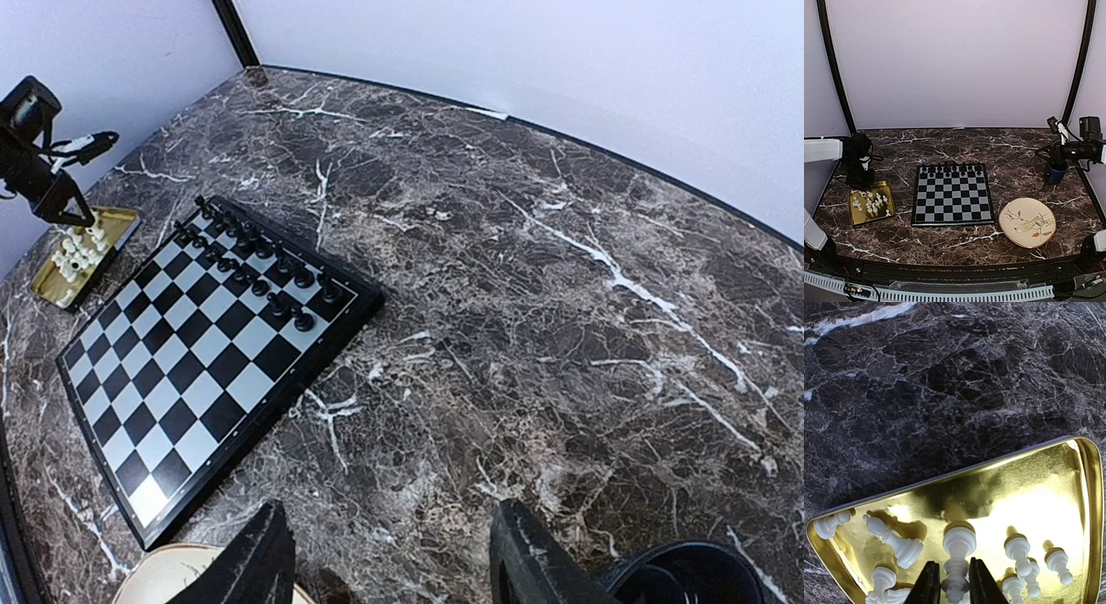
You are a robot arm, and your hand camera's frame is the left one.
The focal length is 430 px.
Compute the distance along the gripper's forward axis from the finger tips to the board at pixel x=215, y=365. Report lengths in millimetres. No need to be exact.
About 219 mm.
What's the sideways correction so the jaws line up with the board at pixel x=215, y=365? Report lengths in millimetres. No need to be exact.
Left by 147 mm.
